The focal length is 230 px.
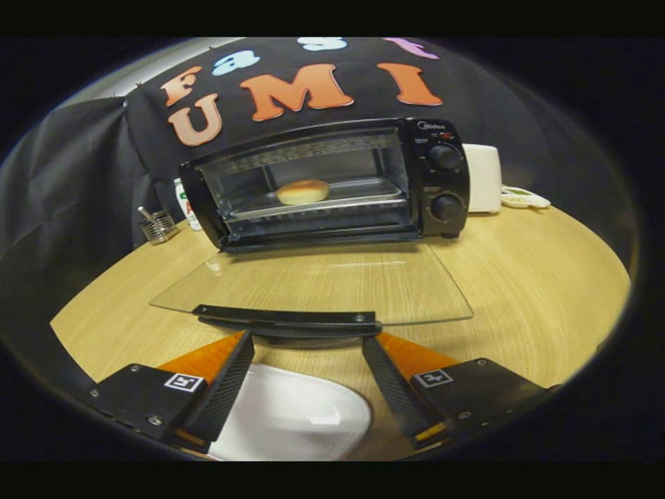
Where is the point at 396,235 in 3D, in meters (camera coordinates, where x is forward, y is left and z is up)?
(0.280, -0.082, 0.020)

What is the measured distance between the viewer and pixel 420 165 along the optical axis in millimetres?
226

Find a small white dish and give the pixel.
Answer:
[524,199]

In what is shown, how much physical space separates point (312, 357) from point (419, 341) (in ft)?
0.283

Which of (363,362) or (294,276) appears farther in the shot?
(294,276)

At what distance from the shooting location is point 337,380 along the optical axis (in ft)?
0.446

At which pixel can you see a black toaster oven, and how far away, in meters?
(442, 182), 0.232 meters

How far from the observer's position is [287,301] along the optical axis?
23.1 cm

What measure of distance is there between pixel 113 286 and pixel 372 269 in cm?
55.1

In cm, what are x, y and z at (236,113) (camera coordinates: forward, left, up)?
(69.5, 36.2, 64.2)

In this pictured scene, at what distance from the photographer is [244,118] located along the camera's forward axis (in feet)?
2.344

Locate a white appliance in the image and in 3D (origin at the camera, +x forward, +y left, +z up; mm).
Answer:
[484, 176], at (315, -275, 150)

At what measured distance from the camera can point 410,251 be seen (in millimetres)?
286

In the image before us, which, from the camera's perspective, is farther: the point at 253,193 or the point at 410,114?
the point at 410,114

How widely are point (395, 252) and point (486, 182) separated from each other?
0.247 m

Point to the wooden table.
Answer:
[535, 298]

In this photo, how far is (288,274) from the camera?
0.919 ft

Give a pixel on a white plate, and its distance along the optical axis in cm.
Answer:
[294, 415], 10.4 cm

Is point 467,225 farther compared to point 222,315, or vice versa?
point 467,225

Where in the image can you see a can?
(187, 206)

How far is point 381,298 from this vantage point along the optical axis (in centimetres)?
21.6

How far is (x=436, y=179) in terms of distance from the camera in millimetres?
231

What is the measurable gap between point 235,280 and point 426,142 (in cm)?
30.8
